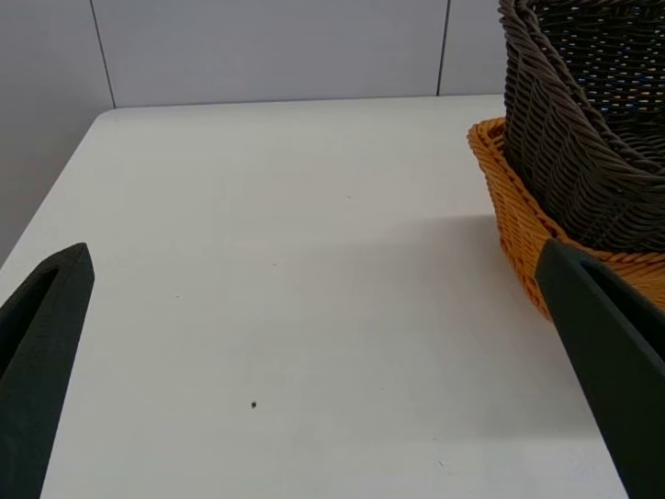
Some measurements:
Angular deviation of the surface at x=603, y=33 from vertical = 6 degrees
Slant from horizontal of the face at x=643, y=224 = 72 degrees
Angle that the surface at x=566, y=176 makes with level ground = 86 degrees
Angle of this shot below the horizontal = 37 degrees
